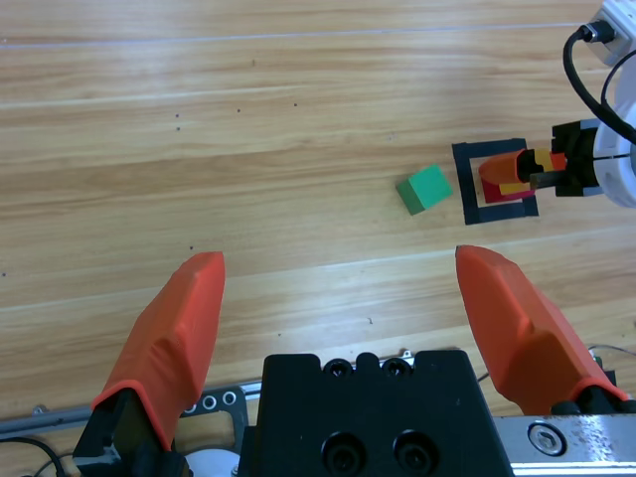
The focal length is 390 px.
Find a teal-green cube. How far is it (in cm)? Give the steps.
Location: (424, 189)
Edges: (403, 201), (446, 178)
Size in pixels = √((446 − 403)² + (201 − 178)²) = 49 px
Physical size ≈ 5.4 cm
Depth = focal length × physical size ÷ size in pixels = 390 × 5.4 ÷ 49 = 43.0 cm
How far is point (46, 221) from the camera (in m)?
0.41
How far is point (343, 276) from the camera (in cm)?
44.9
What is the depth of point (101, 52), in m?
0.44
